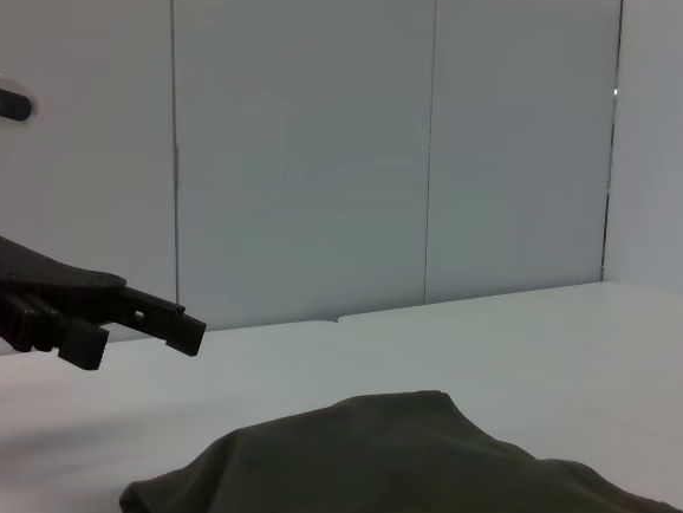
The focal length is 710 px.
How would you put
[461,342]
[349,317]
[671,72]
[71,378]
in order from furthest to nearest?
[671,72] > [349,317] > [461,342] > [71,378]

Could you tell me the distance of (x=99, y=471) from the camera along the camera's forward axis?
1.612 feet

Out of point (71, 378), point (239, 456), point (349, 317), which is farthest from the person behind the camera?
point (349, 317)

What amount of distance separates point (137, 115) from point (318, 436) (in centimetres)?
46.4

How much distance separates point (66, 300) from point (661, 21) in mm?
1074

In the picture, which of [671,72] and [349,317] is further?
[671,72]

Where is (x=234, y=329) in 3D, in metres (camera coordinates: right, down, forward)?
(-0.137, 0.093, 0.916)

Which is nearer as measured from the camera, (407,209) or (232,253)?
(232,253)

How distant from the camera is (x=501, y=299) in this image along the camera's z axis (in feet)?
3.727

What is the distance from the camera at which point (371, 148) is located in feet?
3.296

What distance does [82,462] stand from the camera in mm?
505

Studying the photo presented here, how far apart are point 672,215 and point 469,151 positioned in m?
0.369

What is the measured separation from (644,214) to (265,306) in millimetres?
700

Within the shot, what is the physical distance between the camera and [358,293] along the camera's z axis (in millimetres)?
1027

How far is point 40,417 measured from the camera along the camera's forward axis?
1.943 feet

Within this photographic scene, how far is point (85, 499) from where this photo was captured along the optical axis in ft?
1.479

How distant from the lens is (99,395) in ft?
2.128

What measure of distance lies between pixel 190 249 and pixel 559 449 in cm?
50.6

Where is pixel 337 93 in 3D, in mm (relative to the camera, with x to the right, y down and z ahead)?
(-6, -219, 961)

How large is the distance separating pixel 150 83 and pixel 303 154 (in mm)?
217

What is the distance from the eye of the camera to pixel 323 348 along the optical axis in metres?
0.826

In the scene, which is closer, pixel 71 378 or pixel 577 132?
pixel 71 378

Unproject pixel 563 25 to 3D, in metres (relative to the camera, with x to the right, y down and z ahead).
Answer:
(0.362, -0.378, 1.176)
